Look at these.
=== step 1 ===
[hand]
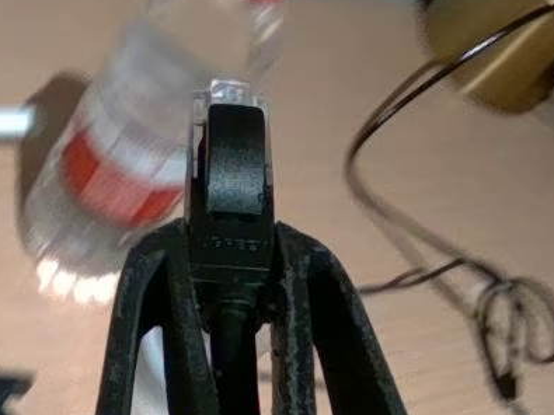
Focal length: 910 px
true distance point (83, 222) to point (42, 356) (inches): 2.8
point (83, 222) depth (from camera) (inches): 16.6
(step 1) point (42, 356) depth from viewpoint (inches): 17.0
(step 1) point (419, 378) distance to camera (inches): 21.7
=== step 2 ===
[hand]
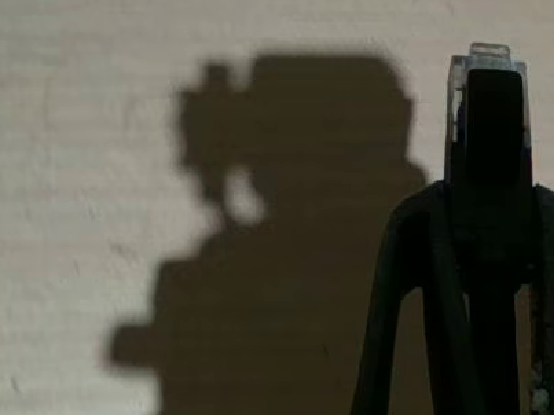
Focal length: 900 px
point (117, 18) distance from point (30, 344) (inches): 4.3
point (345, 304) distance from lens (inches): 11.0
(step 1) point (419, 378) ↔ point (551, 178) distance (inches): 10.0
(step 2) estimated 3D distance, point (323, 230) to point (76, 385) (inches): 3.5
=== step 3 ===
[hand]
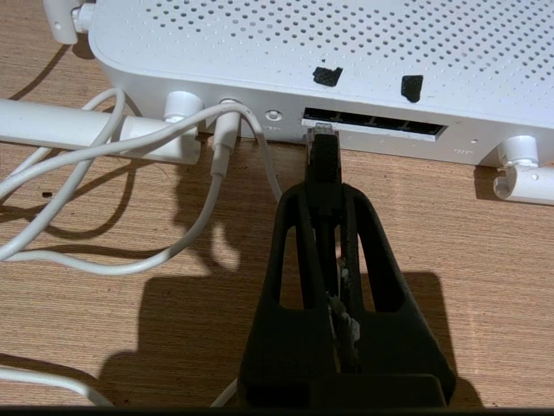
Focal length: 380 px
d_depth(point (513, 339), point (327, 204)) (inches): 1.0
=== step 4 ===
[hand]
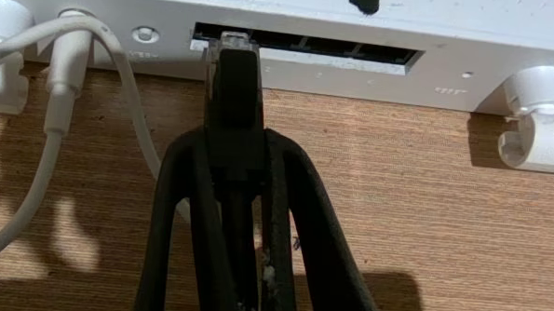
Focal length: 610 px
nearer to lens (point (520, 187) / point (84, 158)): point (84, 158)
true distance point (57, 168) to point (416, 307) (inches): 3.7
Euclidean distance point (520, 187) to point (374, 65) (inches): 2.2
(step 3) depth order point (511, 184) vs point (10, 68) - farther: point (10, 68)
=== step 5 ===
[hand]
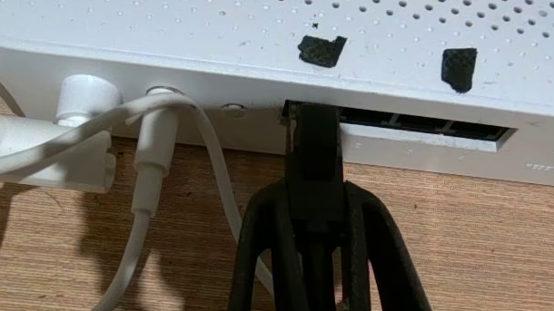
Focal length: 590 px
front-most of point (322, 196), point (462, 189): point (322, 196)
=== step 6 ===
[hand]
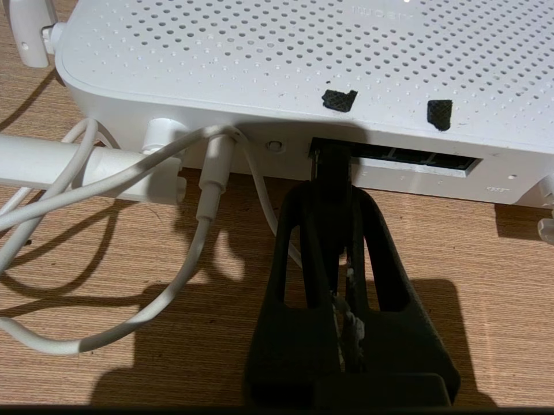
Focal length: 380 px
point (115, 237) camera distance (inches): 5.3
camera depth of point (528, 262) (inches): 5.5
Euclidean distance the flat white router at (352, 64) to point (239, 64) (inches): 1.3
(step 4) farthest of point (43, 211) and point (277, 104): point (277, 104)
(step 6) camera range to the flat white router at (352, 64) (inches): 4.2
